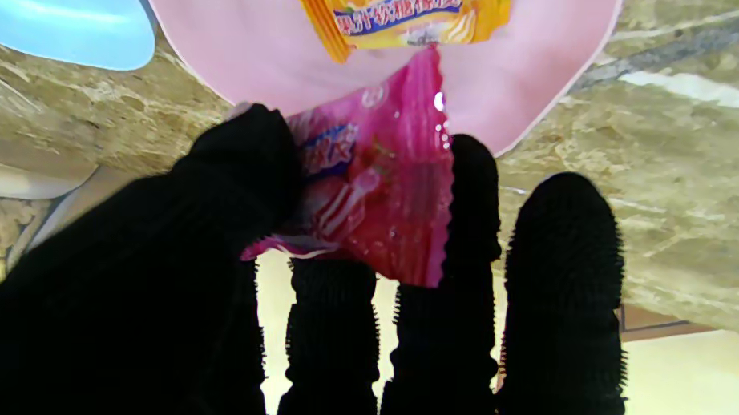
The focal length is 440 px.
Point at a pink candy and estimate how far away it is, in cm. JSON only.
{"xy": [378, 192], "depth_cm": 8.1}
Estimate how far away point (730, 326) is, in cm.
34.4
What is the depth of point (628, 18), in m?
0.13
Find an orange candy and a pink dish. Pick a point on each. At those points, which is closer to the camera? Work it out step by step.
Orange candy: at (401, 2), depth ~ 13.8 cm
Pink dish: at (237, 40), depth ~ 17.3 cm
Comparison: 13.8 < 17.3
Closer to the camera: orange candy
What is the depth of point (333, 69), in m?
0.18
